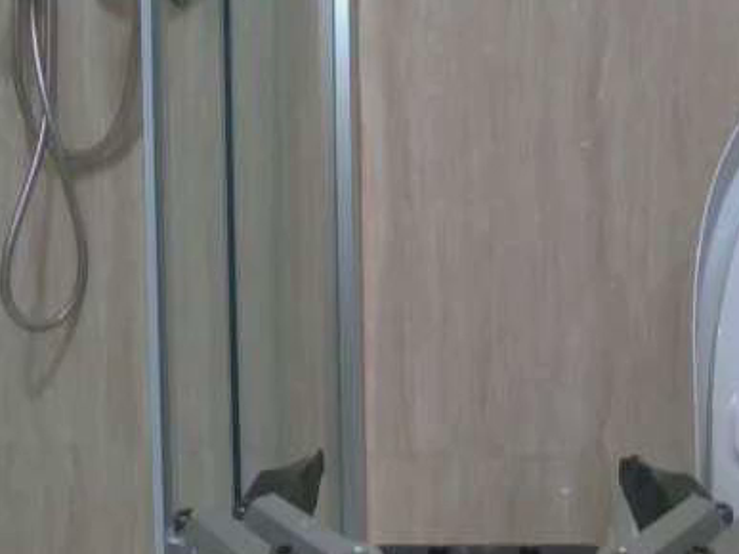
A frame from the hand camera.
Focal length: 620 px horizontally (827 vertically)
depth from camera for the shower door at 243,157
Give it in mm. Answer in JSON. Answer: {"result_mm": 574}
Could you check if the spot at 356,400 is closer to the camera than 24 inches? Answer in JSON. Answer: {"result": false}
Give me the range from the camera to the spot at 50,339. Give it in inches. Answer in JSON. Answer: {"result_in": 40.4}
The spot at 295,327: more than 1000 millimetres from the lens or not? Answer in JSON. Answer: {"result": false}
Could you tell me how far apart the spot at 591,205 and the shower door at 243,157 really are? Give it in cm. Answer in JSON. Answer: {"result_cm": 50.6}
